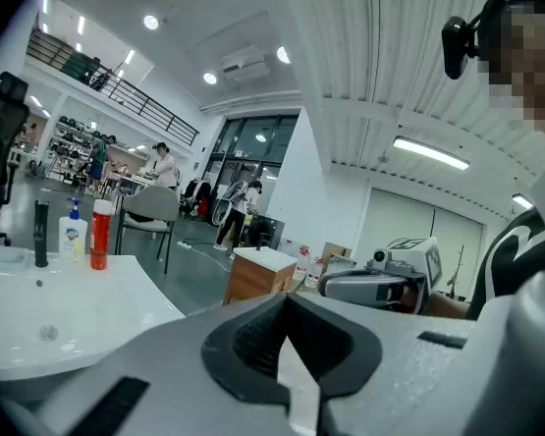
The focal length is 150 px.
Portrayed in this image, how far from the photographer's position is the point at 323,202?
3478mm

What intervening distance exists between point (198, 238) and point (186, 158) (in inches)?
194.88

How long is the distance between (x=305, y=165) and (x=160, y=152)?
10.910 feet

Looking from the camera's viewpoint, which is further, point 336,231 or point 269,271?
point 336,231

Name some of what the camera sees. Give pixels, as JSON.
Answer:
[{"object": "sink", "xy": [56, 314]}]

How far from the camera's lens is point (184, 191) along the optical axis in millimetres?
5586

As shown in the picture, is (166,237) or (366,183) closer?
(166,237)

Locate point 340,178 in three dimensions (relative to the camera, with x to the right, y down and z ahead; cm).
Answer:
(166.6, -99.5, 339.3)

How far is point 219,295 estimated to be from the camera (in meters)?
1.264

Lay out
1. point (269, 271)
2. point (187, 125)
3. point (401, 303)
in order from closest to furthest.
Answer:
1. point (401, 303)
2. point (269, 271)
3. point (187, 125)

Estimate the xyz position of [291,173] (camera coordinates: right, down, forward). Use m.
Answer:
(0.499, -1.220, 3.921)

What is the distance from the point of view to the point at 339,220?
3274 mm

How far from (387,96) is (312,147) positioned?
264.8 centimetres

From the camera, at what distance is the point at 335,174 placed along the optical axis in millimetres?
3457

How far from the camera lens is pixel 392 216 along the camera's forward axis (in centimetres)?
284.6

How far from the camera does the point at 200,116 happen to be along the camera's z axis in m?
5.852

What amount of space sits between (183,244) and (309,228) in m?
2.693

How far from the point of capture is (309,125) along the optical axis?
3.916 meters
